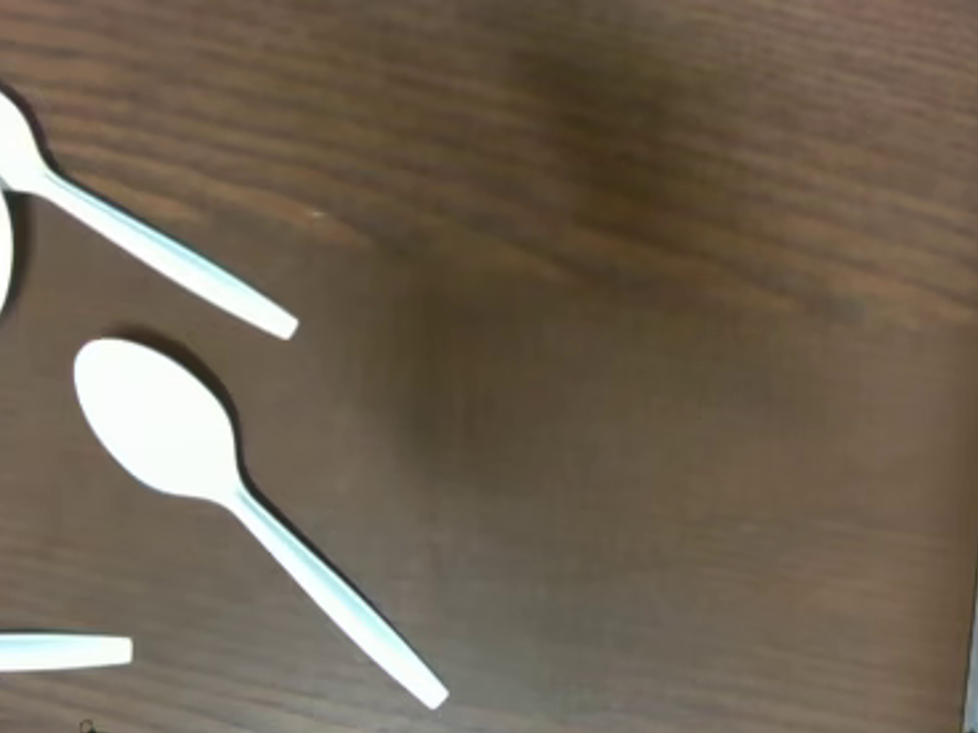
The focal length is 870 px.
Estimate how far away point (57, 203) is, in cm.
30.5
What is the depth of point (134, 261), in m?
0.305
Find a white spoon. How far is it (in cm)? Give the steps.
Position in the image: (158, 415)
Edge pixels: (85, 347), (440, 702)
Apparent span = √((440 − 85)² + (702 − 347)²) = 502 px
Physical span ≈ 17.3 cm
Distance from the camera = focal length × physical span ÷ apparent span = 870 × 17.3 ÷ 502 = 30.0 cm
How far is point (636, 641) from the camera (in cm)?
30.7
